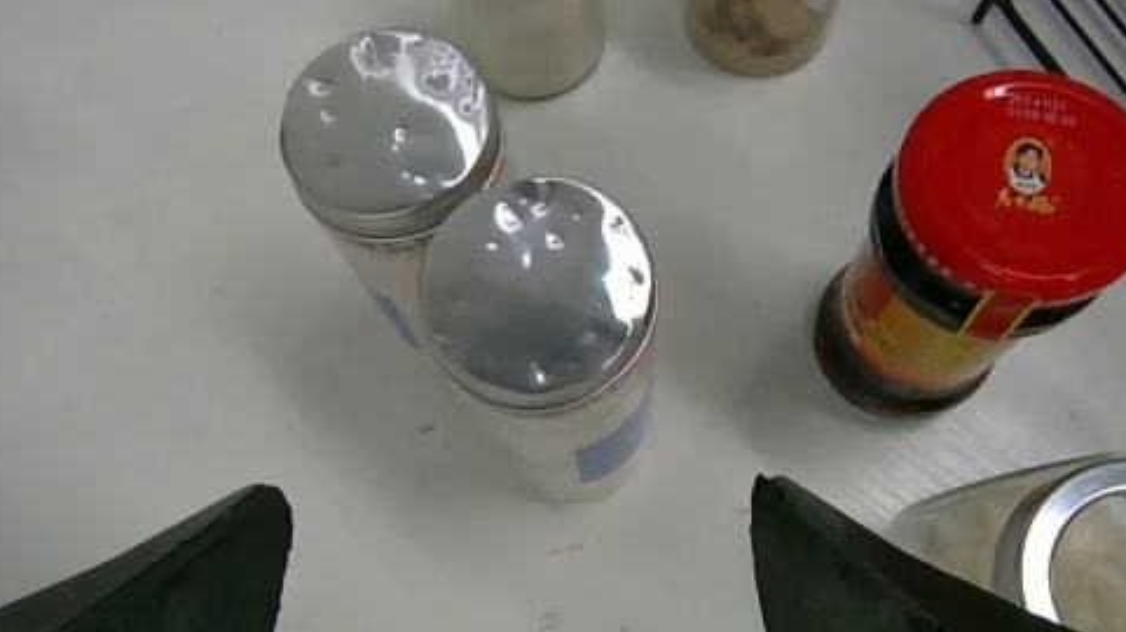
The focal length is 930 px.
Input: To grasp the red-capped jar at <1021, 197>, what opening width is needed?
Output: roughly 6.0 cm
